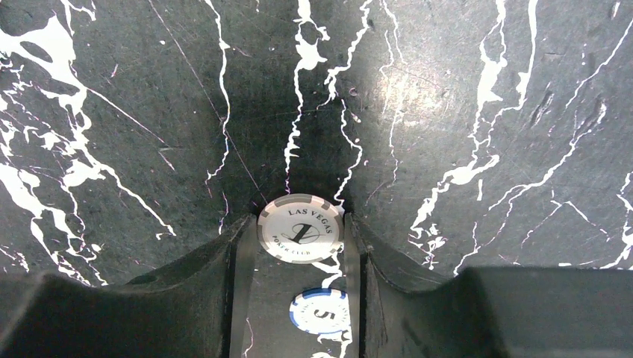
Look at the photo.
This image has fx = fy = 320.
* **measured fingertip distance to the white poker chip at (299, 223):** 0.5 centimetres
